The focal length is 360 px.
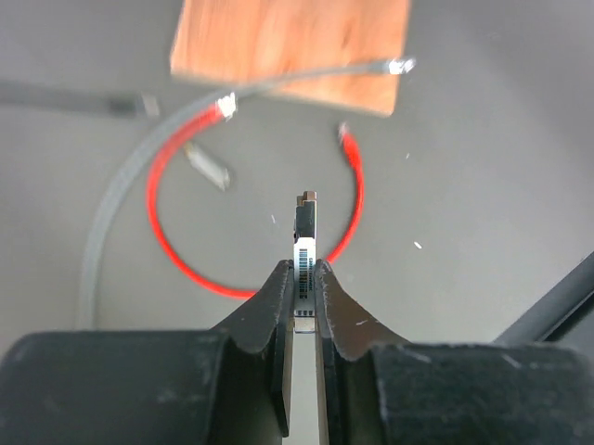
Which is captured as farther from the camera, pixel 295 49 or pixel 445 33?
pixel 445 33

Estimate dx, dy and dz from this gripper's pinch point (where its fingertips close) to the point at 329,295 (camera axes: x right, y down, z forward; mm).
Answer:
(7, 2, -44)

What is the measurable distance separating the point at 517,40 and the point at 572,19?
0.228ft

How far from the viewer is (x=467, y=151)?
0.370 m

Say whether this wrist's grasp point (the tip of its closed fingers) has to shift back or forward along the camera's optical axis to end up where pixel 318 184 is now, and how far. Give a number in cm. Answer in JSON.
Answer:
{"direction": "forward", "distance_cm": 20.6}

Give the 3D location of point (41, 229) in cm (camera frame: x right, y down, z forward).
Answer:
(-24.2, 0.6, 33.4)

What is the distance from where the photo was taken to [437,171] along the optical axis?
1.200 ft

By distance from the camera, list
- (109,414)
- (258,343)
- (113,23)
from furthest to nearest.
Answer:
(113,23) > (258,343) > (109,414)

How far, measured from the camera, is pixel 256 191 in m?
0.351

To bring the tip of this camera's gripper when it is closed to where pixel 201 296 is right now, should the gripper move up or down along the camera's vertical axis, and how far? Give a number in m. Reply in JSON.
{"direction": "down", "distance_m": 0.049}

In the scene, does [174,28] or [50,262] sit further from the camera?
[174,28]

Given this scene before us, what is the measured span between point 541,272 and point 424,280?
0.401 feet

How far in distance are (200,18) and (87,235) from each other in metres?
0.238

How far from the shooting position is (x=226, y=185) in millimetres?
349

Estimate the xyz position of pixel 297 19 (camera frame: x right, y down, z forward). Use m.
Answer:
(-0.004, -0.206, 0.362)

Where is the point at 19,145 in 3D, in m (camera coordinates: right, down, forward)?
(-0.268, -0.074, 0.341)

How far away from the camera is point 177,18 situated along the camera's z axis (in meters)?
0.364

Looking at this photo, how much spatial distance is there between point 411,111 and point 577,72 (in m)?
0.194

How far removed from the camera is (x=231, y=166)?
1.155 ft

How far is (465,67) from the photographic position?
0.381 m

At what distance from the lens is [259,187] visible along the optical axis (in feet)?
1.152

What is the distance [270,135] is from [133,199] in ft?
0.475

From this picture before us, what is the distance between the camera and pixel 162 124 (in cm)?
35.1

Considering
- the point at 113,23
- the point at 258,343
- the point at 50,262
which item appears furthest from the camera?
the point at 113,23

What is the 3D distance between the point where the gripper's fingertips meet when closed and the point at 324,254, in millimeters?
201

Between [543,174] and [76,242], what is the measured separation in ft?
1.533
